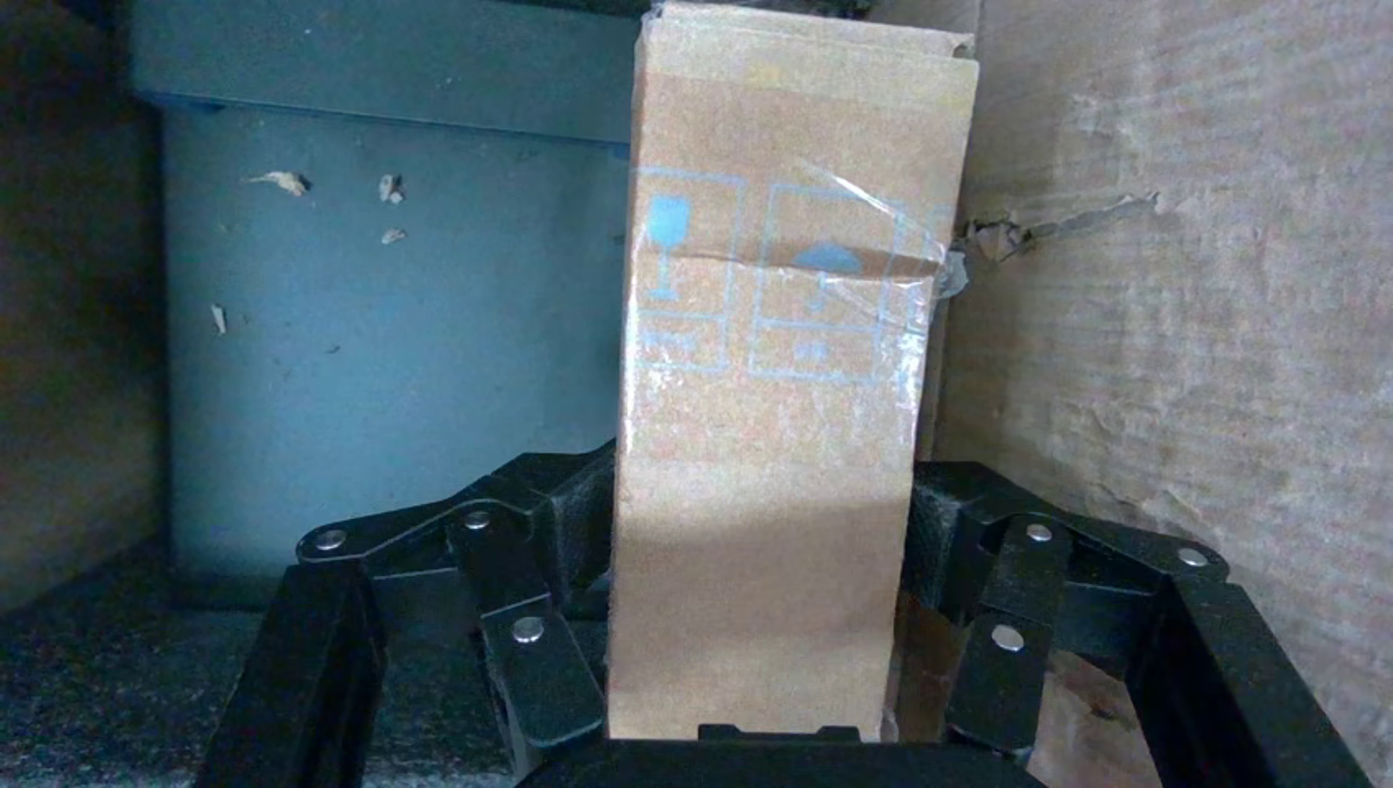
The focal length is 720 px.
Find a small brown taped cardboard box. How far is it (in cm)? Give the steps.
Location: (805, 114)
Edge pixels: (624, 368), (920, 385)
Span in pixels = sqrt((920 - 624)^2 + (385 - 368)^2) = 296 px
True span ≈ 5.0 cm
Depth = focal length * true span / span in pixels = 720 * 5.0 / 296 = 12.2 cm
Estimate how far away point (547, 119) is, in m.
0.255
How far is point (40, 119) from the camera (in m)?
0.228
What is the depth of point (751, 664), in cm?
12.7
